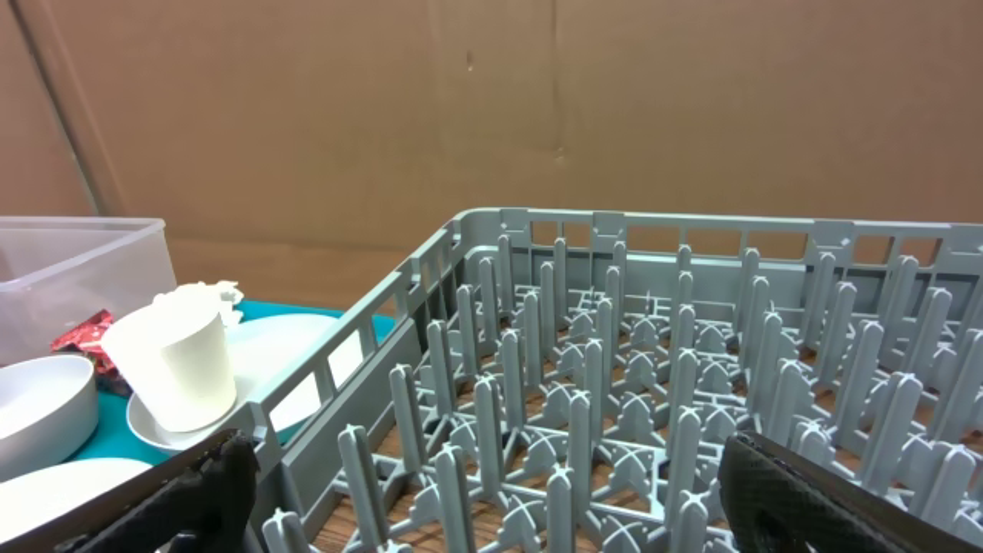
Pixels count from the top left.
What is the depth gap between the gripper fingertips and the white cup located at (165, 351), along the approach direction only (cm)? Around 21.1cm forward.
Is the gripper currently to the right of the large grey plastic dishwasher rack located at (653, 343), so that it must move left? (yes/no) No.
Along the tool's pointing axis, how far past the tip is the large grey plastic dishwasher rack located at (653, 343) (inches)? 11.5in or so.
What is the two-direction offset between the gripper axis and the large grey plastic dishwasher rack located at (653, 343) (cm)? The alignment correction needed for the large grey plastic dishwasher rack located at (653, 343) in the gripper frame is 14.0cm to the right and 16.0cm down.
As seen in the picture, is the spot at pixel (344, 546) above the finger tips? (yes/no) No.
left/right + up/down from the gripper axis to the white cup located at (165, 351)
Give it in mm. To line the gripper up with the white cup located at (165, 351) in its own frame, it should move 221mm to the left and 116mm down.
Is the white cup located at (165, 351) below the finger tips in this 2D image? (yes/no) No.
